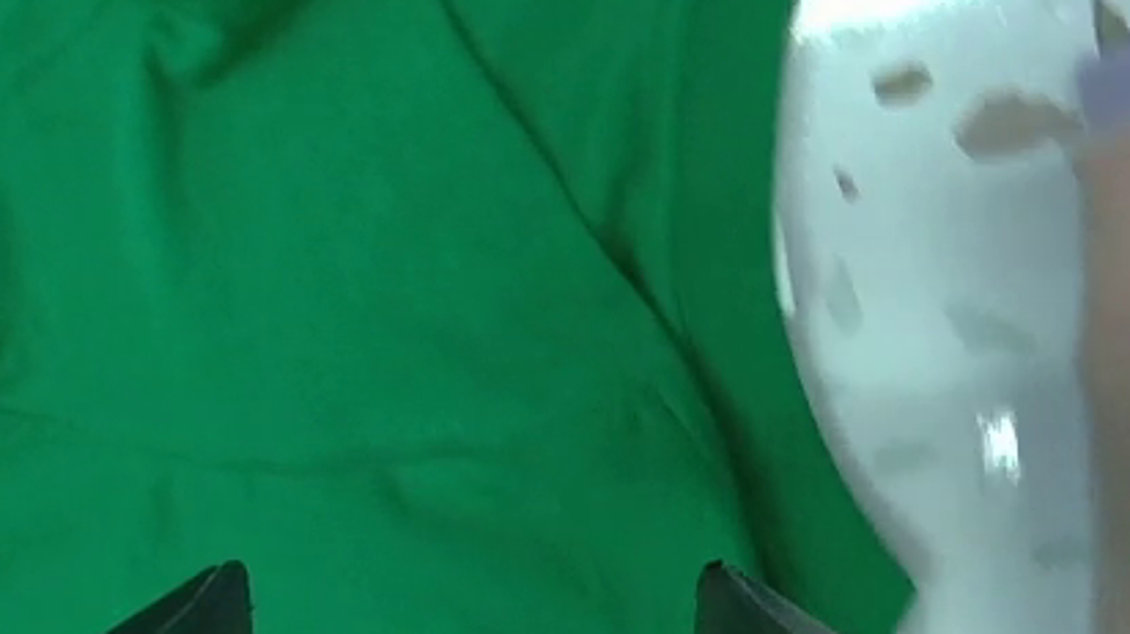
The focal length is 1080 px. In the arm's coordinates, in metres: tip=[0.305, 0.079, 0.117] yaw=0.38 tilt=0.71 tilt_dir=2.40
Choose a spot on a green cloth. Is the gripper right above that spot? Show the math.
Green cloth: pixel (119, 185)
Going straight down, the gripper lands at: (633, 437)
Gap right in the picture ≈ -0.131 m
Gap up in the picture ≈ 0.055 m
Picture right, in the arm's axes = (cos(yaw), sin(yaw)) = (cos(0.38), sin(0.38)) = (0.929, 0.371)
Picture up, in the arm's axes = (-sin(yaw), cos(yaw)) = (-0.371, 0.929)
Move = gap right * picture right + gap up * picture up = -0.131 * (0.929, 0.371) + 0.055 * (-0.371, 0.929) = (-0.142, 0.002) m
Target = tip + move = (0.305, 0.079) + (-0.142, 0.002) = (0.163, 0.081) m
Length of the move = sqrt((-0.142)^2 + 0.002^2) = 0.142 m
Lined up (within 0.02 m)? 0.142 >= 0.02, so no
